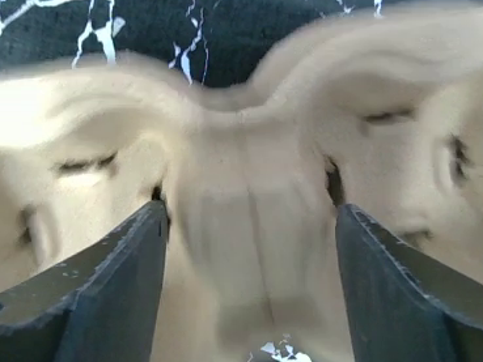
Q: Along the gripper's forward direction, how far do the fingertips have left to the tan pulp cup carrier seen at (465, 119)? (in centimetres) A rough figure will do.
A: 4 cm.
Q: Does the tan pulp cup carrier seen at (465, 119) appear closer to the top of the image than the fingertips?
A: Yes.
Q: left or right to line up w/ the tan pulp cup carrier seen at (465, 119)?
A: Right.
